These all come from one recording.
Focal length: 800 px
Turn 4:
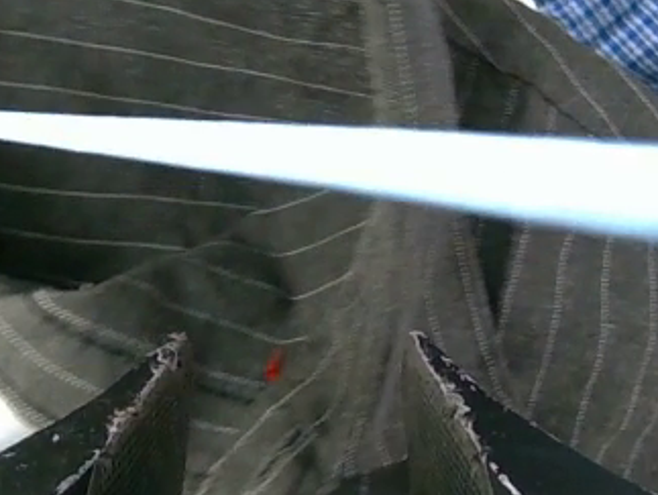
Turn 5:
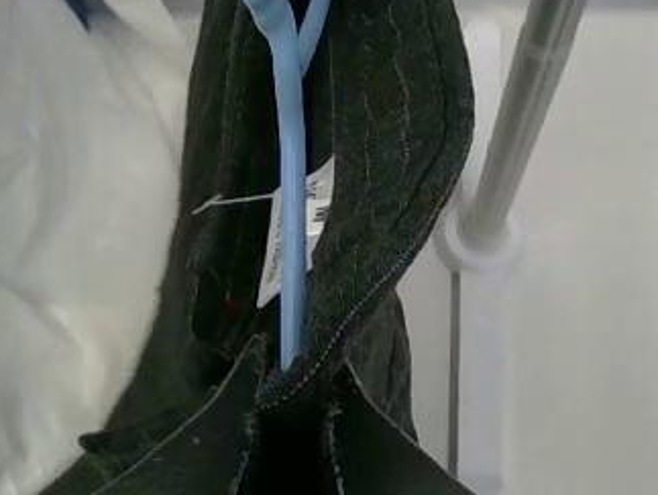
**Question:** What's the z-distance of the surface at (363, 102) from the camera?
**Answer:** Approximately 5.5 inches.

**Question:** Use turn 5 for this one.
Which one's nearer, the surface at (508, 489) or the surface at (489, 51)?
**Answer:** The surface at (508, 489) is closer.

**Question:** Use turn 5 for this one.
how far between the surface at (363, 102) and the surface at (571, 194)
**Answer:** I get 19.1 inches.

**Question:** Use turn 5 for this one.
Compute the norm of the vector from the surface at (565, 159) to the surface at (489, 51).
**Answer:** Looks like 4.0 inches.

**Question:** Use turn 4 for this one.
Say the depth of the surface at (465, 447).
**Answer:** I'd say 3.9 inches.

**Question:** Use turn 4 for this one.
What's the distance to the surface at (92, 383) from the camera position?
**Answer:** 6.5 inches, roughly.

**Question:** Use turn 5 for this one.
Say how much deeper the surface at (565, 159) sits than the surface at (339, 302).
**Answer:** 19.0 inches, approximately.

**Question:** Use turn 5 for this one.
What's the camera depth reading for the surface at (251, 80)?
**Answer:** That's 6.6 inches.

